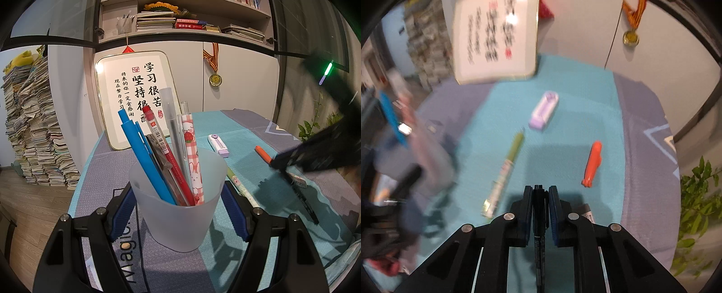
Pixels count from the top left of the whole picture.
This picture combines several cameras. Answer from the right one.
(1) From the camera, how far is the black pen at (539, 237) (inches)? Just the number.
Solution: 4.3
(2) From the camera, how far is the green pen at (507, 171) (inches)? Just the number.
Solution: 6.5
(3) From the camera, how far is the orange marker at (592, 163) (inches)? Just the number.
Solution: 6.7
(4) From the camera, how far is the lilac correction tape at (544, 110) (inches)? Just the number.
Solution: 7.9
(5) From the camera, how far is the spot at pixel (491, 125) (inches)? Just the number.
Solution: 8.0
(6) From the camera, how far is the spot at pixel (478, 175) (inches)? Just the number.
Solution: 6.6
